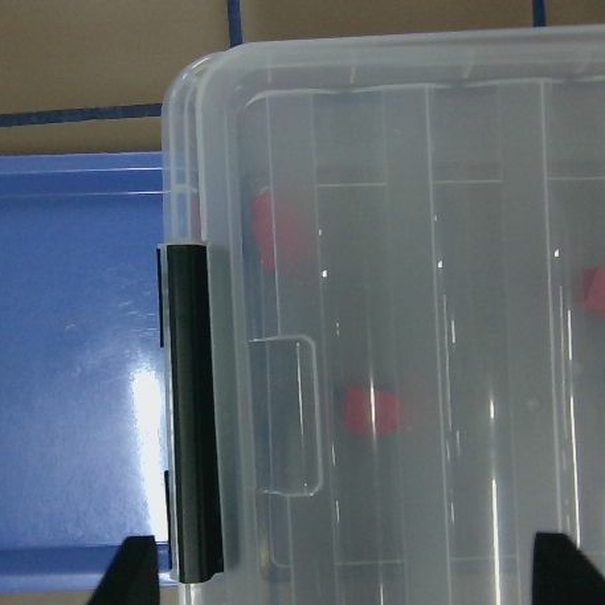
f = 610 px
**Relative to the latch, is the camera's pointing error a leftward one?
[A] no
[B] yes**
[A] no

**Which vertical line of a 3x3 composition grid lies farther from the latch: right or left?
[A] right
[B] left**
[A] right

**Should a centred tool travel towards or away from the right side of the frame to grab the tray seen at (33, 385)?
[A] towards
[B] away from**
[B] away from

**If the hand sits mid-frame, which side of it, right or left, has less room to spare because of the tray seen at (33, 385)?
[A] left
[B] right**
[A] left

